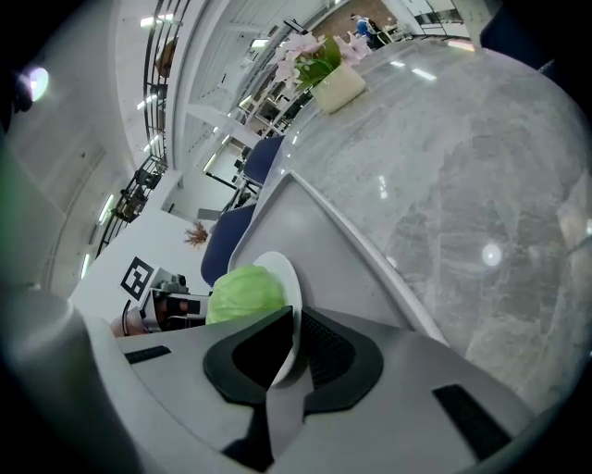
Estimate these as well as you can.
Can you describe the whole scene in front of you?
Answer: I'm looking through a wide, round view at a shiny grey marbled table in a large white indoor space, with dark blue chairs beside it. My gripper is at the bottom, near a white plate, a light green leafy object and a grey tray. Further back there are flowers in a pale pot, railings and bright ceiling lights.
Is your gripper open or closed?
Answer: My gripper is nearly closed, with only a narrow gap between its fingers.
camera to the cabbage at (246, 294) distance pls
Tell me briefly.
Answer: Depth: 13.0 centimeters.
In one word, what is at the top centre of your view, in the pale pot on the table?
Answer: Flowers
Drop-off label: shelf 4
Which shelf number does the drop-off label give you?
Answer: Shelf 4
